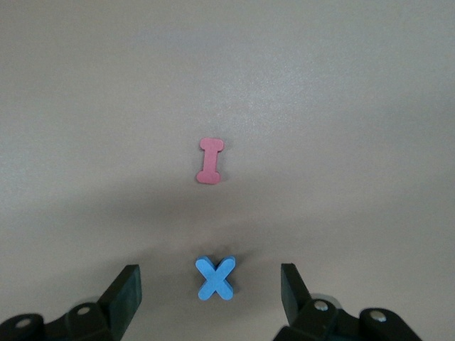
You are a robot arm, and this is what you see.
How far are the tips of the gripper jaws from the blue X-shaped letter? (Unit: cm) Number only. 4.3
